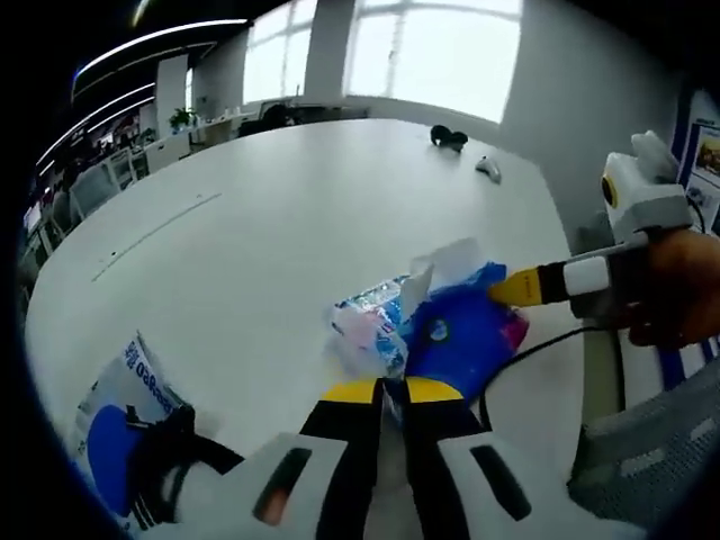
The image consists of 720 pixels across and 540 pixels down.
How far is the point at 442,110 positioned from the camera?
5.745ft

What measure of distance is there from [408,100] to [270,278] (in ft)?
8.003

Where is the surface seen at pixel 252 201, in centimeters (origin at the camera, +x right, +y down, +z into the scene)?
(-20.2, -11.7, 31.5)

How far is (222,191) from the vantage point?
0.339 metres

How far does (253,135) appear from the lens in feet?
2.533

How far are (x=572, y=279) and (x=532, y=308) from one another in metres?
0.125

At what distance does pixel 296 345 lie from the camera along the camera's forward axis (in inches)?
6.37

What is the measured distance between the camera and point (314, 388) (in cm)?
14.0

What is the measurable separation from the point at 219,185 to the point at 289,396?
435 millimetres

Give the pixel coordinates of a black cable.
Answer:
[540,347]

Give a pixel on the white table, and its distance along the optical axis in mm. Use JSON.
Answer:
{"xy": [281, 214], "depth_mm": 293}

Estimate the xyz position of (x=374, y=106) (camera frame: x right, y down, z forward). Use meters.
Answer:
(-0.096, -1.803, 2.038)

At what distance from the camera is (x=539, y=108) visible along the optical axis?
1.254 meters

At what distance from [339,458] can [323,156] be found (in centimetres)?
59.1

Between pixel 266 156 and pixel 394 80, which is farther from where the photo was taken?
pixel 394 80

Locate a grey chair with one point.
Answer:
(653, 450)

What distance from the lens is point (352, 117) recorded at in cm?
197.1

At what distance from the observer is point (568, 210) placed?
157.4 centimetres

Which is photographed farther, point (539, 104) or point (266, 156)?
point (539, 104)

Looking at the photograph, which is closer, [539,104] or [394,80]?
[539,104]
